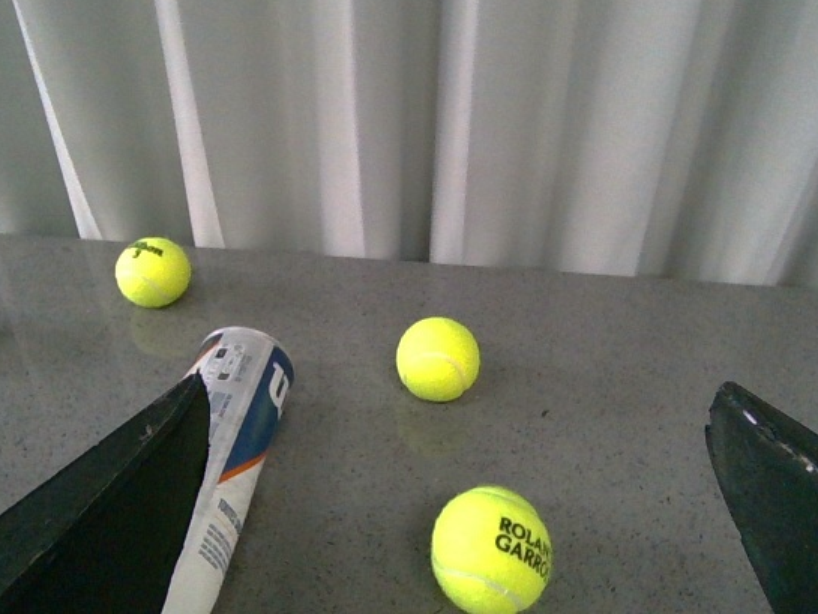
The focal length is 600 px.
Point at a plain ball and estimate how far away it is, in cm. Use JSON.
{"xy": [437, 358], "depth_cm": 45.5}
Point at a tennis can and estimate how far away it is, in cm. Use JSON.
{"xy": [231, 464], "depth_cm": 36.4}
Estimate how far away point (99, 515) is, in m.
0.070
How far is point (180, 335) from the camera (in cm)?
55.3
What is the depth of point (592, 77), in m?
0.579
